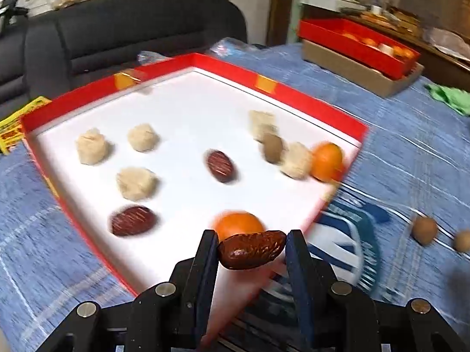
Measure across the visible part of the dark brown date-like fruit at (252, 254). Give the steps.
Actual span: about 1.5 cm
Opposite edges: (251, 233), (254, 267)
Span in pixels = sqrt((254 - 251)^2 + (267 - 233)^2) = 34 px
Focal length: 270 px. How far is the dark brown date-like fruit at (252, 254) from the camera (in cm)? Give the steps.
Depth = focal length * actual span / span in pixels = 270 * 1.5 / 34 = 11.9 cm
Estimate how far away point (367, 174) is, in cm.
24.4
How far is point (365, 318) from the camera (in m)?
0.06
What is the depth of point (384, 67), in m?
0.42
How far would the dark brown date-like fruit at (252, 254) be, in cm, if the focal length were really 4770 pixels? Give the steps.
Depth = focal length * actual span / span in pixels = 4770 * 1.5 / 34 = 210.4 cm
